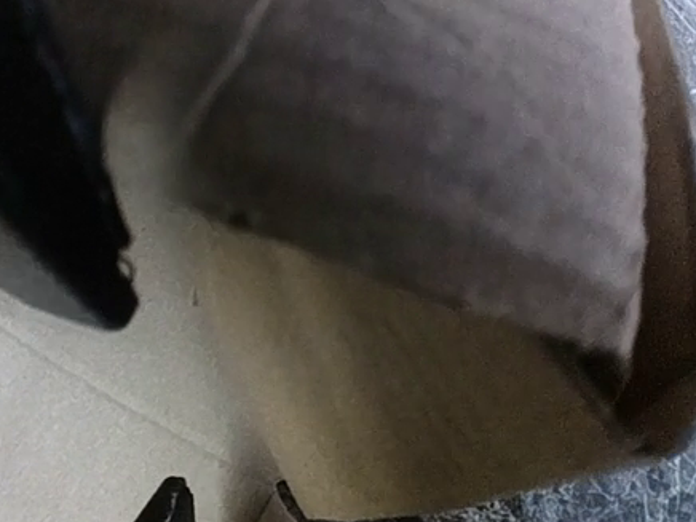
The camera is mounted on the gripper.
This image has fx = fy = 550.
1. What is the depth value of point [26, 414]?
It's about 119 millimeters away.
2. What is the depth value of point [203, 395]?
It's about 129 millimeters away.
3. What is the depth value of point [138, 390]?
It's about 126 millimeters away.
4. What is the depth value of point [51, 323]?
It's about 125 millimeters away.
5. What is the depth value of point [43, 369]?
It's about 123 millimeters away.
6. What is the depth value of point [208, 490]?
It's about 123 millimeters away.
